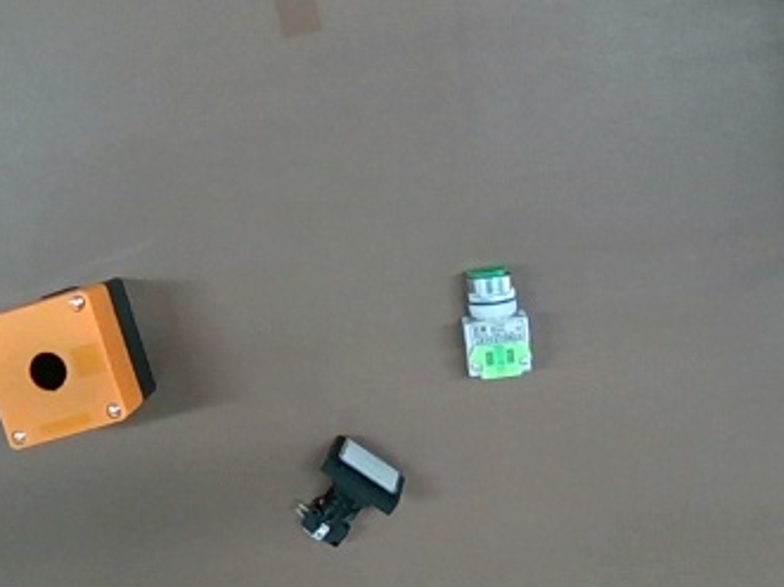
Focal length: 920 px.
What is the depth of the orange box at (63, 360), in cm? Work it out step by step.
True size ≈ 7.7 cm
Endpoints: (44, 299), (86, 430)
Apparent size = sqrt((86 - 44)^2 + (430 - 299)^2) = 138 px
Distance from the camera = focal length * true size / apparent size = 920 * 7.7 / 138 = 51.3 cm
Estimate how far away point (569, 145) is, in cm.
54.8
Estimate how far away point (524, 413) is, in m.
0.57
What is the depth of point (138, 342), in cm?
56.6
